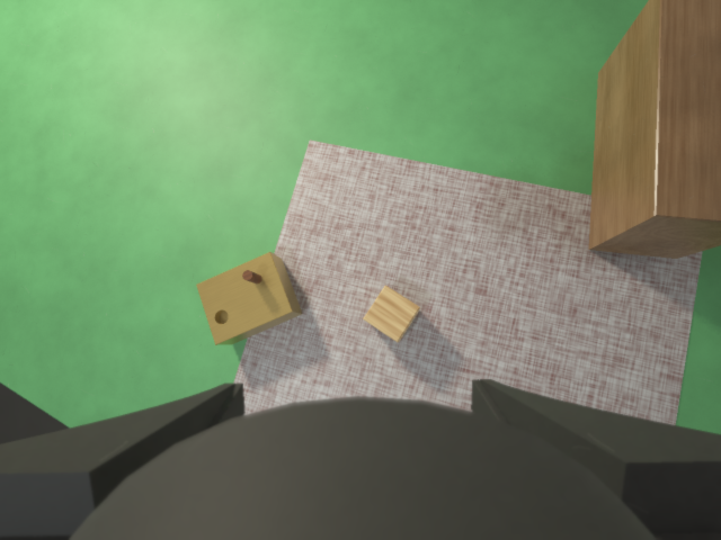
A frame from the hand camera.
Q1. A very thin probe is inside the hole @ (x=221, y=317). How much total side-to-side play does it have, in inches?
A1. 0.5 inches

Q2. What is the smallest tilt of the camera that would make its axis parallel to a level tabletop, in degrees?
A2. 77 deg

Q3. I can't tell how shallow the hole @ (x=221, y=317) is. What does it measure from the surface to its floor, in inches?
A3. 0.3 inches

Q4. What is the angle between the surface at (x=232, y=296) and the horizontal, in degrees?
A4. 0 deg

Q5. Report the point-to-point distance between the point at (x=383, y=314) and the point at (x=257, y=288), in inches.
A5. 4.5 inches

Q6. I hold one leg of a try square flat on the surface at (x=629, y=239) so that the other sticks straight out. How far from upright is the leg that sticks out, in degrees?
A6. 90 deg

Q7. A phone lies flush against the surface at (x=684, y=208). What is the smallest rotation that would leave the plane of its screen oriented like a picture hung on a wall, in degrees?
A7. 90 deg

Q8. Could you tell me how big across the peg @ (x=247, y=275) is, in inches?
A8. 0.3 inches

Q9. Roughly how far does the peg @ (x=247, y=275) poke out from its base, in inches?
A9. 0.8 inches

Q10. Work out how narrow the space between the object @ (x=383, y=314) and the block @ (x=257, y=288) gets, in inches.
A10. 2.4 inches

